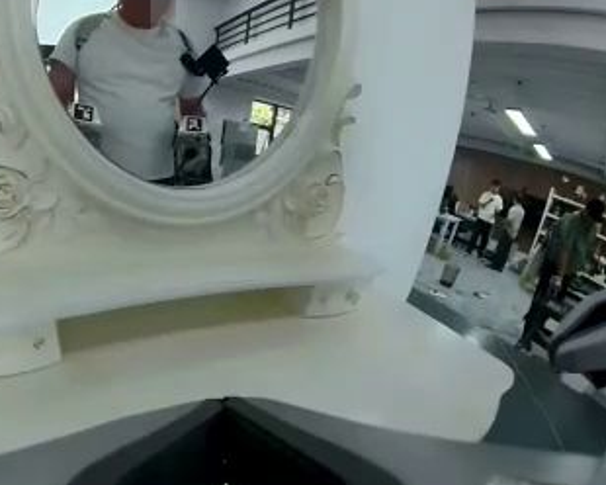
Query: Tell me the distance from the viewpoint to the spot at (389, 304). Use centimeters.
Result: 70.2
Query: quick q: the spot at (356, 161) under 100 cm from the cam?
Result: yes
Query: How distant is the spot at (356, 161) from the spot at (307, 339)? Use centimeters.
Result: 40.4
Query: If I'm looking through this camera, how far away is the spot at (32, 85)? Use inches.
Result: 8.8
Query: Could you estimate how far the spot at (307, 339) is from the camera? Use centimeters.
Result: 48.9
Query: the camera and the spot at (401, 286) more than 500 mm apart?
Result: yes
